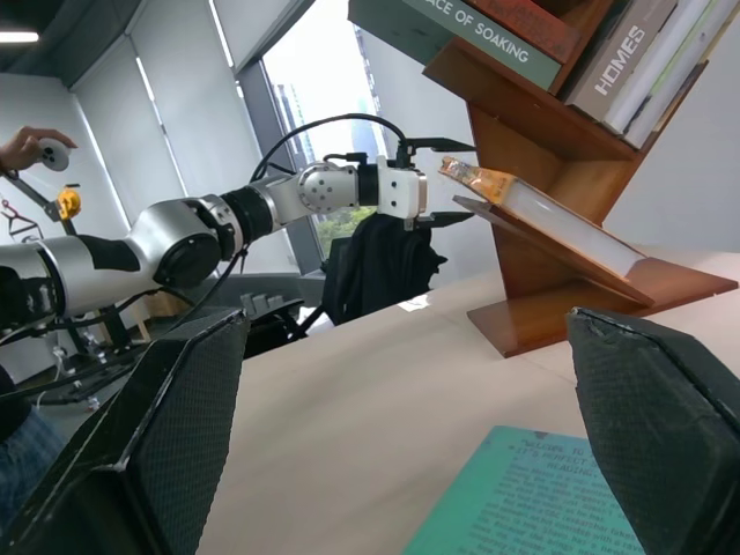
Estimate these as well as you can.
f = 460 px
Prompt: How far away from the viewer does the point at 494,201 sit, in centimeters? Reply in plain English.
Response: The point at 494,201 is at a depth of 40.3 cm.

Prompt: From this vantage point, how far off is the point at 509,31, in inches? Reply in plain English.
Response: The point at 509,31 lies at roughly 16.8 in from the camera.

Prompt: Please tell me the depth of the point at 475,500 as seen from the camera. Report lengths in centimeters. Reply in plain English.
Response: The point at 475,500 lies at roughly 29.1 cm from the camera.

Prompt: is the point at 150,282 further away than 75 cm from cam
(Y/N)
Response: N

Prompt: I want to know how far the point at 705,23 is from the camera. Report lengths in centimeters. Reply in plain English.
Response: The estimated depth of the point at 705,23 from the camera is 42.9 cm.

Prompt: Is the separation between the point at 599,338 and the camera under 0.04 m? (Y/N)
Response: N

